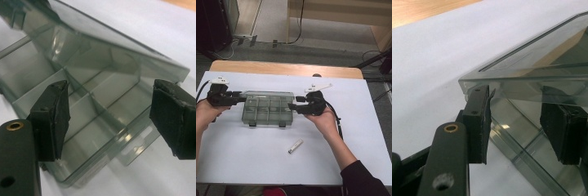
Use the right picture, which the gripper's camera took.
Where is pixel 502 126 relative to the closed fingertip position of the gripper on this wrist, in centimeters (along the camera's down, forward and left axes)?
(2.2, 6.6, 0.3)

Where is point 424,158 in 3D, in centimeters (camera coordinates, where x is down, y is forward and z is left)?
(2.4, 7.1, 2.6)

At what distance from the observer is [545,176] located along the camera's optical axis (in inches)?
6.16

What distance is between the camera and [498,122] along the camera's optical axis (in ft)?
0.59

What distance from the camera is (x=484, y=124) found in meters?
0.08

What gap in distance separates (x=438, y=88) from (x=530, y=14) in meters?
0.21

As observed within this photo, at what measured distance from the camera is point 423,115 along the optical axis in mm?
174

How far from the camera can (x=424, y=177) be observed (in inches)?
2.01

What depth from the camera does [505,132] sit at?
174 millimetres

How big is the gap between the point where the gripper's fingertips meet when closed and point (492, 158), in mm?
69

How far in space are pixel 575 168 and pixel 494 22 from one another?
0.23 m

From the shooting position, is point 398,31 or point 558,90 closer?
point 558,90

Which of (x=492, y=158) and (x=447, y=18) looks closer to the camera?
(x=492, y=158)

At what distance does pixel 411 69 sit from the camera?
7.92 inches

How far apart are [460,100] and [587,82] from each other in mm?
140

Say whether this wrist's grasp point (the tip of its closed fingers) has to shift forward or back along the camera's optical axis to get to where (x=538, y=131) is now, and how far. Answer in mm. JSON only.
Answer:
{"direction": "forward", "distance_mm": 68}

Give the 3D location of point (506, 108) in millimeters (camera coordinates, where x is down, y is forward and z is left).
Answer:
(12, 189, -18)

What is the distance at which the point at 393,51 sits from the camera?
0.697ft

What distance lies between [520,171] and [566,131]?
0.315 feet

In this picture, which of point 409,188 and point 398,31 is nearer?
point 409,188

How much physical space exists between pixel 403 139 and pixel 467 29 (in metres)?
0.17

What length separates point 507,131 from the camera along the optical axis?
175 millimetres

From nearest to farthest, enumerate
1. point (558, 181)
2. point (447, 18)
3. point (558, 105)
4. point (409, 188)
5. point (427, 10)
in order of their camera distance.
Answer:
point (409, 188) < point (558, 105) < point (558, 181) < point (447, 18) < point (427, 10)

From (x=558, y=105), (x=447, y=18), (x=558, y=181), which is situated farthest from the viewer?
(x=447, y=18)

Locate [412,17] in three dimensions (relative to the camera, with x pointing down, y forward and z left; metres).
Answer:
(-0.126, 0.280, 0.122)

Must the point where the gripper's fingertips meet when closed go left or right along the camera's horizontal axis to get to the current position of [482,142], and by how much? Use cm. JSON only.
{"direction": "left", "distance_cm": 1.9}

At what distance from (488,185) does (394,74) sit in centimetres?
14.9
